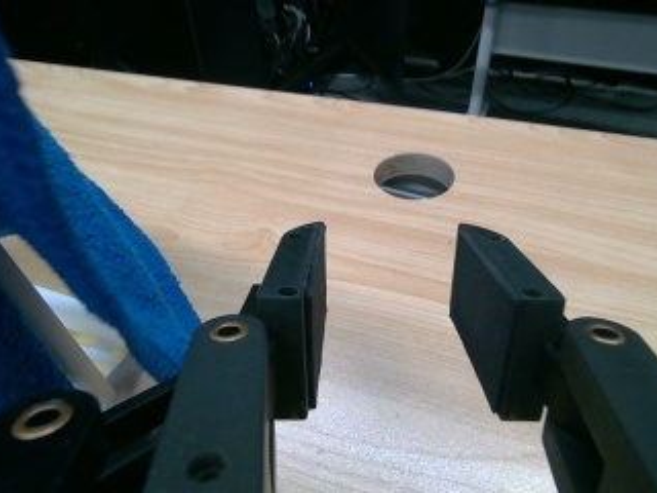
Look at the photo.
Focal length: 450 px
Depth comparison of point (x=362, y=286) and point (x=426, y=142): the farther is point (x=426, y=142).
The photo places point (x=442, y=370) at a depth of eighteen centimetres.
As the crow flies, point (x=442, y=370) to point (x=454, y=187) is twelve centimetres.
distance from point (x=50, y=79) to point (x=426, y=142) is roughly thirty-six centimetres
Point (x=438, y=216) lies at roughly twenty-five centimetres from the camera.
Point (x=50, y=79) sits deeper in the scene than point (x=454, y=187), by seventeen centimetres.
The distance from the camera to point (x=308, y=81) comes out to one hundred seventy-one centimetres.
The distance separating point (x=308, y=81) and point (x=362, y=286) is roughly one hundred sixty-three centimetres.
